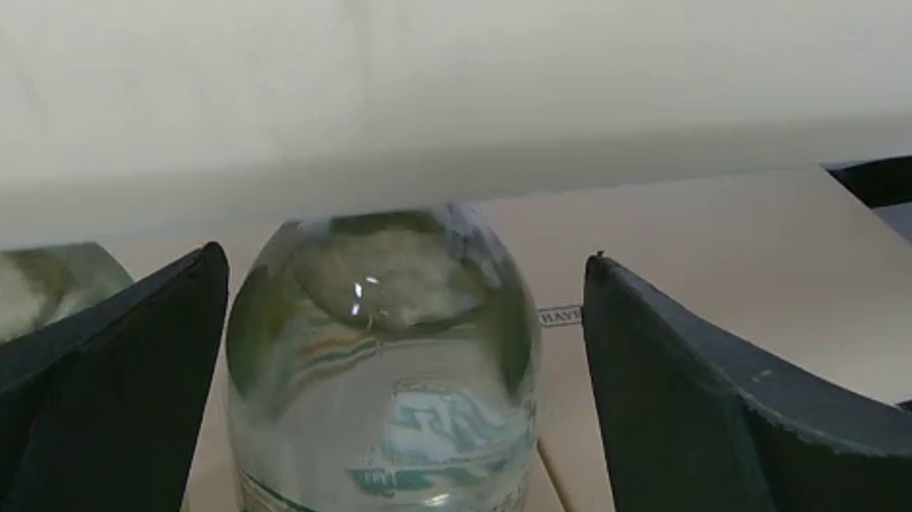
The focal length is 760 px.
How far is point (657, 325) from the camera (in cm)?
10.5
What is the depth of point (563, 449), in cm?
25.7
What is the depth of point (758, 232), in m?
0.368
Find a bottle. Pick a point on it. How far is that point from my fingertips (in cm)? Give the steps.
Where the fingertips would meet: pixel (404, 270), depth ≈ 14.9 cm
Bottle: pixel (383, 331), depth ≈ 12.5 cm
Forward = object depth - fingertip depth = 12.5 - 14.9 = -2.4 cm
Right of the fingertips ≈ -0.2 cm
Down from the fingertips ≈ 0.7 cm
Straight-line distance = √(forward² + right² + down²) = √((-2.4)² + (-0.2)² + 0.7²) = 2.5 cm
